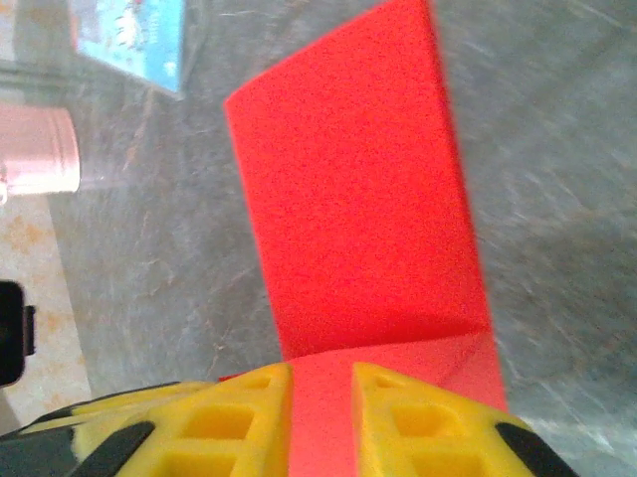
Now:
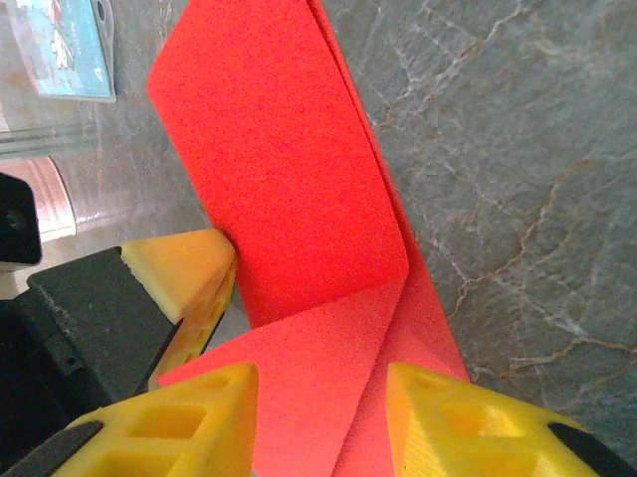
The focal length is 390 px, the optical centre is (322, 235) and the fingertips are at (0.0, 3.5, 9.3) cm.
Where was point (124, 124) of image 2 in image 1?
[183, 121]
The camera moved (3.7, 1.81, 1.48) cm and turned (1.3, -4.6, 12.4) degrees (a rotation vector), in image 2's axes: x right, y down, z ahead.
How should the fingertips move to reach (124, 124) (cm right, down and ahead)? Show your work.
In image 1: (183, 121)
Lens distortion: small
With the camera's turn undone = (183, 121) rotated by (-1.3, 4.6, -12.4) degrees = (198, 161)
Parallax in x = 198 - 124 = 74 px
Pixels from centre = 198 - 322 = -124 px
Depth = (focal length * move right - pixels from centre * move ahead) / parallax = (390 * 3.7 - (-124) * 1.48) / 74 = (1443 - (-183.52)) / 74 = 1626.52 / 74 = 22.0 cm
Right of the camera = (x - centre x) * depth / focal length = (124 - 322) * 22.0 / 390 = -11.2 cm
Down from the camera = (y - centre y) * depth / focal length = (124 - 235) * 22.0 / 390 = -6.3 cm
Offset = (right, down, depth) - fingertips = (-11.2, -6.3, 22.0) - (0.0, 3.5, 9.3) = (-11.2, -9.8, 12.7) cm
If I closed now, would that point be between the fingertips? no
